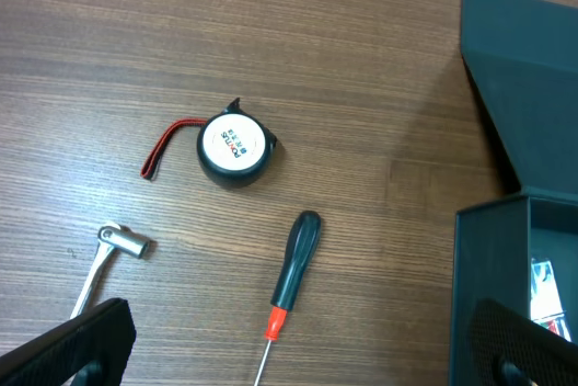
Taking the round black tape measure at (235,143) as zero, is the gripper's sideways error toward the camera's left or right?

Right

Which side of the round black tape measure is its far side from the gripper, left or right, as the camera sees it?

Left

